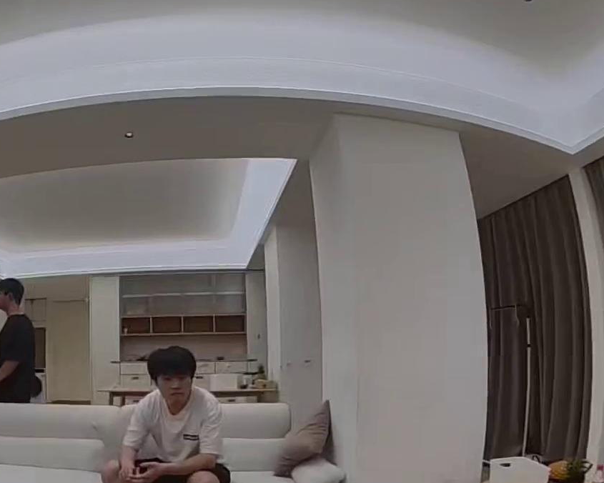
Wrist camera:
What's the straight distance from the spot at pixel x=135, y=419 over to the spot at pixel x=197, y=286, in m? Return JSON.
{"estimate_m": 4.260}

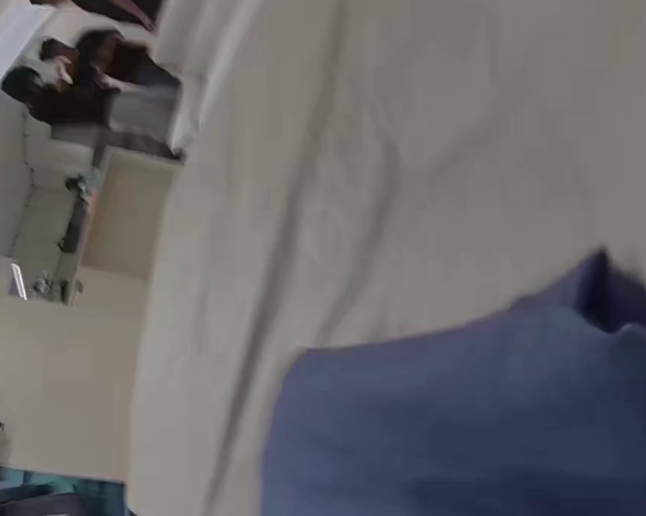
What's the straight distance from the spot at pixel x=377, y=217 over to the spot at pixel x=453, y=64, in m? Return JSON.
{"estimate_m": 0.110}

